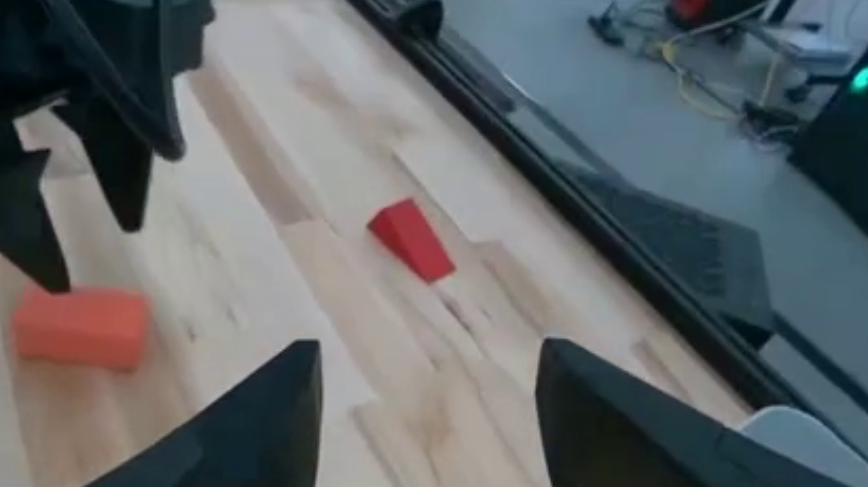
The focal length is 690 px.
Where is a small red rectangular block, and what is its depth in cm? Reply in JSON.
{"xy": [77, 327], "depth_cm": 34.3}
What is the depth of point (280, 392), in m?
0.084
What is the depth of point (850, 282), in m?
2.100
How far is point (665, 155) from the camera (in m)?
2.487
